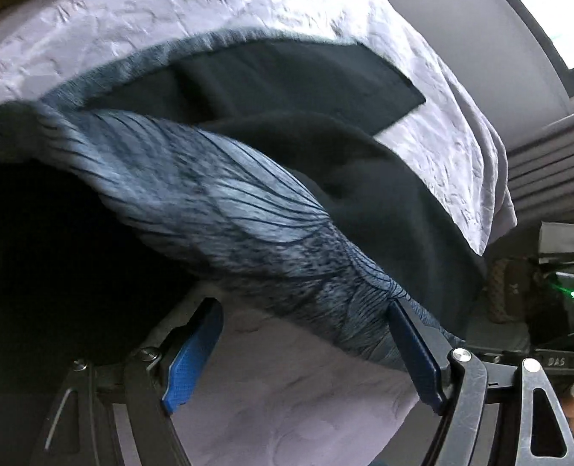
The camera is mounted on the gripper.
What's the range from the camera to the point at (371,321)? Report lengths in millimeters. Reply in plain English. Answer: Estimated at 108 mm.
Please report the distance between the lens and the lilac bed cover at (295,409). Report lengths in millimeters. Reply in plain English. Don't guess: give "absent" if it isn't shown. Answer: The depth is 137 mm.
So how far away from us is the point at (301,39) in this picture? Report lengths in millimeters. Reply in plain English. Answer: Close to 225 mm.
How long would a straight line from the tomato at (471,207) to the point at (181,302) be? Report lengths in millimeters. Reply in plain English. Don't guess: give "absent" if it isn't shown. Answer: absent
